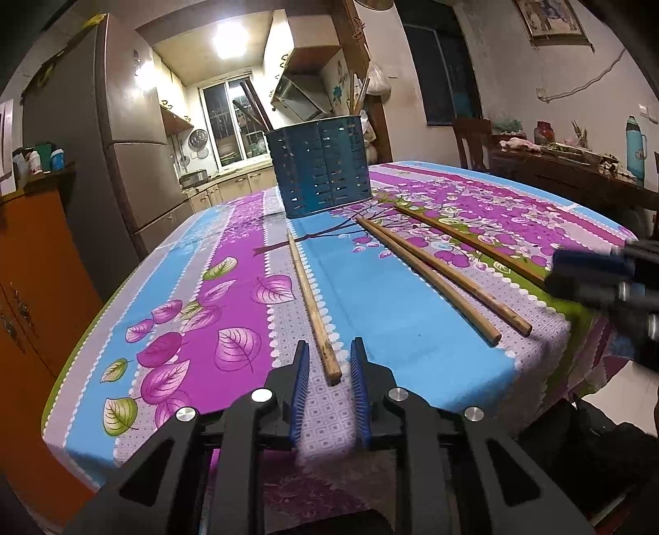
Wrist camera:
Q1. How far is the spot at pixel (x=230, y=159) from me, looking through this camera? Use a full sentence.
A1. Measured from the camera, the spot at pixel (x=230, y=159) is 315.1 cm away.

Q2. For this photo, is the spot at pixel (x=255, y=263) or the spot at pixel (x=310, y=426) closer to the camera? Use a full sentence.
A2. Looking at the spot at pixel (x=255, y=263) and the spot at pixel (x=310, y=426), the camera sits closer to the spot at pixel (x=310, y=426).

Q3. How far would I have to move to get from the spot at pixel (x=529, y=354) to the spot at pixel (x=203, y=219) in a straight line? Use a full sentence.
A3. The distance of the spot at pixel (x=529, y=354) from the spot at pixel (x=203, y=219) is about 69.6 cm.

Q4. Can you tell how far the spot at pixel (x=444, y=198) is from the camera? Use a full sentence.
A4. The range from the camera to the spot at pixel (x=444, y=198) is 34.5 cm.

